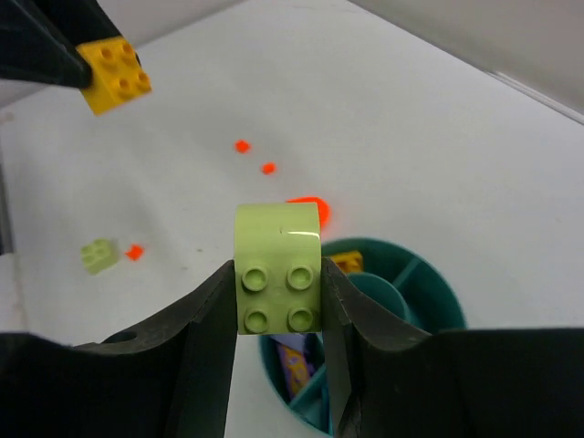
Prompt: How long does the pale yellow-green brick located at (278, 266) measure from end to end?
A) 2.5cm
B) 4.9cm
C) 1.3cm
D) 9.5cm
Response: B

Prompt: How far is the dish located at (446, 292) located from the pale yellow-green brick located at (278, 266)?
A) 9.2cm
B) 18.1cm
C) 6.6cm
D) 13.0cm
Response: B

Prompt: How wide does the hand have to open to take the pale yellow-green brick located at (278, 266)?
A) 0.9cm
B) 3.1cm
C) 1.7cm
D) 0.5cm
Response: B

Prompt: The dish located at (446, 292) and the pale yellow-green brick located at (278, 266): which one is nearer to the camera?
A) the pale yellow-green brick
B) the dish
Response: A

